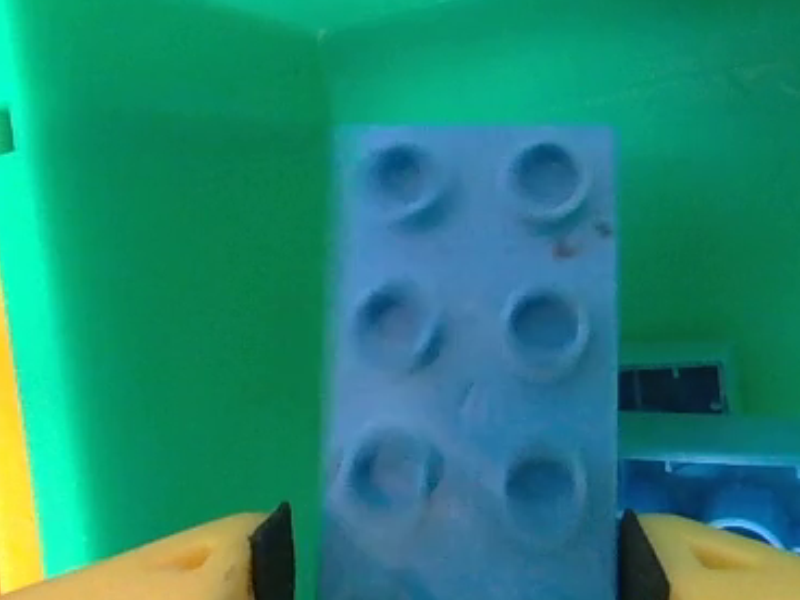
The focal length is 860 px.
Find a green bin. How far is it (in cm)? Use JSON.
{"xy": [125, 140], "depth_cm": 12.5}
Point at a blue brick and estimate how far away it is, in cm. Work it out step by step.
Location: (468, 359)
Edge pixels: (327, 427), (616, 427)
Size in pixels = 616 - 327 = 289 px
True size ≈ 3.0 cm
Depth = focal length × true size / size in pixels = 860 × 3.0 / 289 = 8.9 cm
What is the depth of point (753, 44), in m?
0.147
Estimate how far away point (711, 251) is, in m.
0.152
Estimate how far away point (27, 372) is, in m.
0.112
